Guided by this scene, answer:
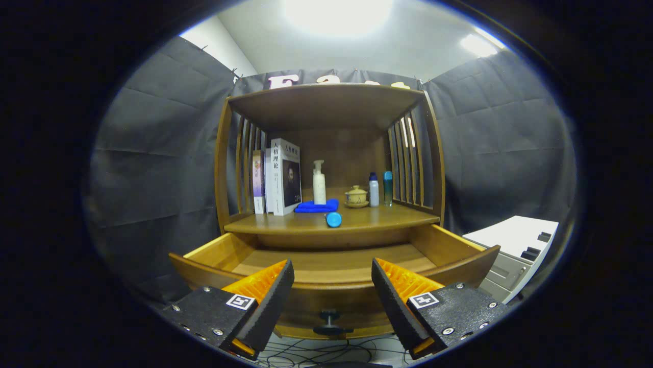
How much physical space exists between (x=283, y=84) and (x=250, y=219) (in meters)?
1.065

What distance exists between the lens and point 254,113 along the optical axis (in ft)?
1.469

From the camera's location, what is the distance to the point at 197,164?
752 mm

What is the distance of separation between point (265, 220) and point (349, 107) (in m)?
0.462

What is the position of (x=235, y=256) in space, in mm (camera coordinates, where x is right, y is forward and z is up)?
(-239, 334, -186)

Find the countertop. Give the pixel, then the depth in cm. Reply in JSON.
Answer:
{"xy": [387, 217], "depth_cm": 41.0}

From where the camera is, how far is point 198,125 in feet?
2.403

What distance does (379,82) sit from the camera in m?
1.031

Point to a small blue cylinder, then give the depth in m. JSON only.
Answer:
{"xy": [333, 220], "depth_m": 0.351}

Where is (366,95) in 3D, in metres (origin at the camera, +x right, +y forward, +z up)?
(0.097, 0.395, 0.306)

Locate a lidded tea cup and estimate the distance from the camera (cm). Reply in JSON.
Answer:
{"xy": [356, 196], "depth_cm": 56.8}

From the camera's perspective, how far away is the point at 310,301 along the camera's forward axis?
15.4 centimetres

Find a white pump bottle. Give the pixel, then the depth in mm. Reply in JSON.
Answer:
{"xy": [319, 183], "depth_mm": 580}

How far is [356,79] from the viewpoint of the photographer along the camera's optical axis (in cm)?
100.1

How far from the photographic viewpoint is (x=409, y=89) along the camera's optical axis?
34.6cm

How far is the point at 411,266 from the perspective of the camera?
1.063 feet

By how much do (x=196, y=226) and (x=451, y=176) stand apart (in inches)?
67.78

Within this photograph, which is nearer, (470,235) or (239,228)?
(239,228)

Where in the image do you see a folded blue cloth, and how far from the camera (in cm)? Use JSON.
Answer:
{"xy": [316, 206], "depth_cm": 53.5}

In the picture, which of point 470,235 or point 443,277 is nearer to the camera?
point 443,277

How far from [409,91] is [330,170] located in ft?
1.510

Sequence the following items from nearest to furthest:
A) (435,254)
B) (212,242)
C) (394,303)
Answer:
(394,303) < (212,242) < (435,254)
